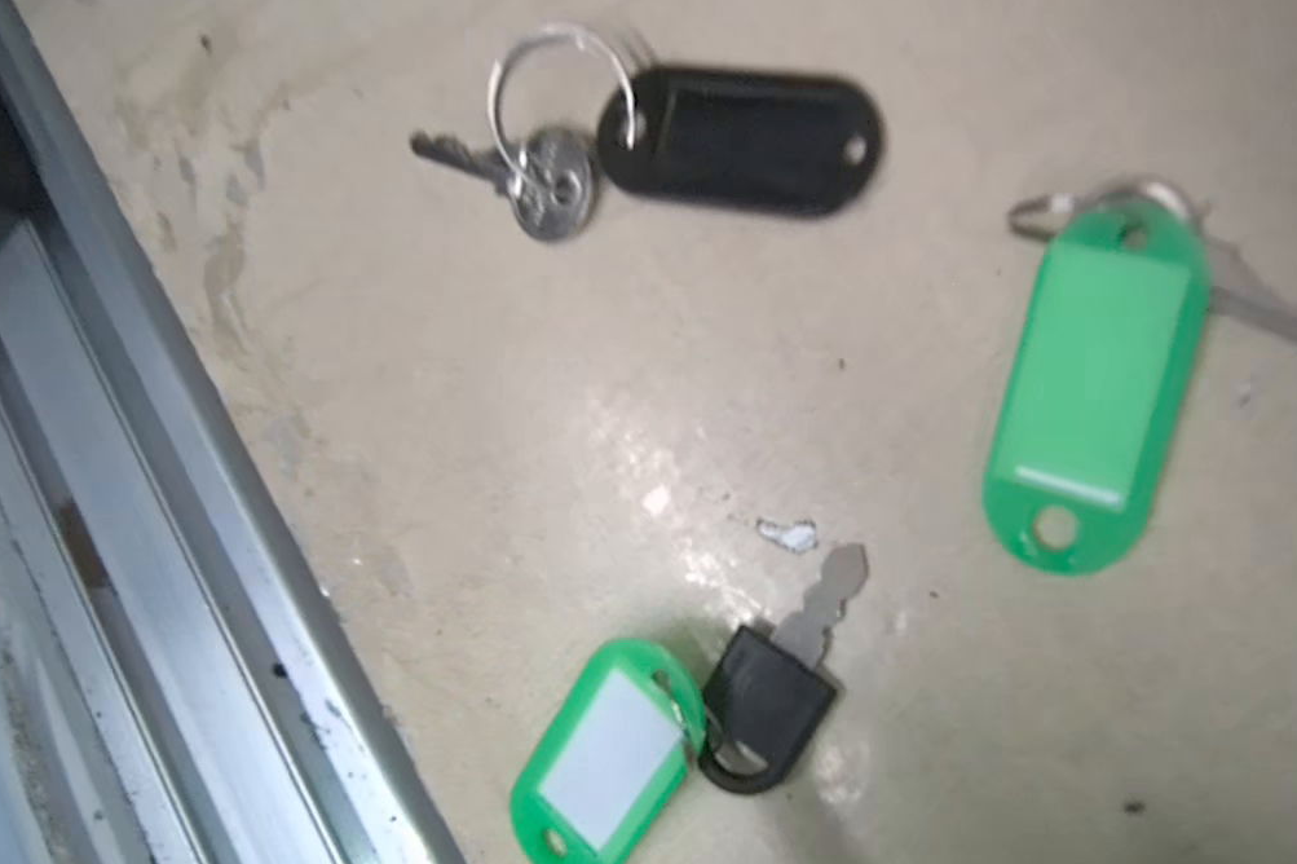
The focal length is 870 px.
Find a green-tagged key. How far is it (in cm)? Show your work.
Location: (612, 759)
Edges: (549, 729), (666, 800)
Apparent size = sqrt((666 - 549)**2 + (800 - 729)**2) = 137 px
Real size ~ 2.2 cm
Depth = focal length * real size / apparent size = 870 * 2.2 / 137 = 14.0 cm
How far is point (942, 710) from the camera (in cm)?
13.0
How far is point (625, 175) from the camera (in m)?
0.148
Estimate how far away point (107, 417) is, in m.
0.192
